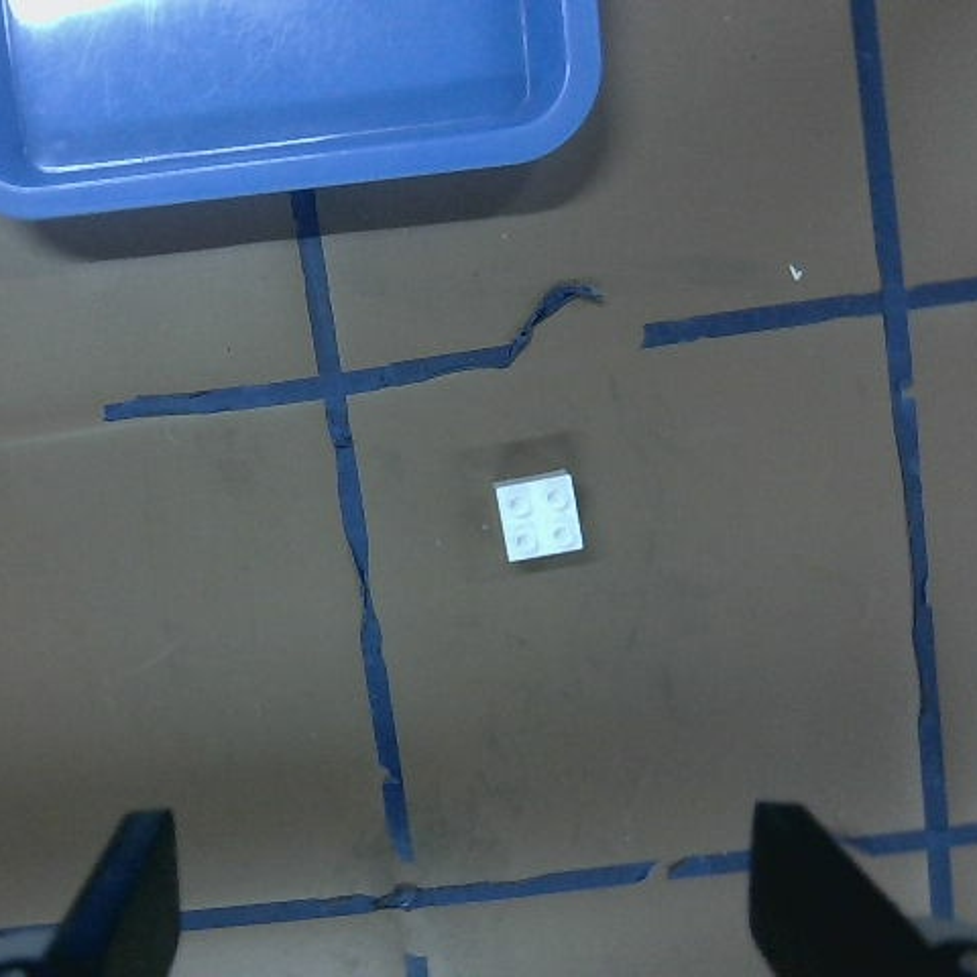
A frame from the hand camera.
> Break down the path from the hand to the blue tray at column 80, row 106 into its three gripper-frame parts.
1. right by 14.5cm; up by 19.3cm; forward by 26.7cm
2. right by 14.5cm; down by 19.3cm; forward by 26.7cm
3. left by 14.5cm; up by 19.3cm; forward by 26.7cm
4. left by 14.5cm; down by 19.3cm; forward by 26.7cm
3
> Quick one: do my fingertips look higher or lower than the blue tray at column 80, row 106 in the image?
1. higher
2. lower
2
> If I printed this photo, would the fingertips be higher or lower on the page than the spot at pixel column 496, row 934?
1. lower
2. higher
2
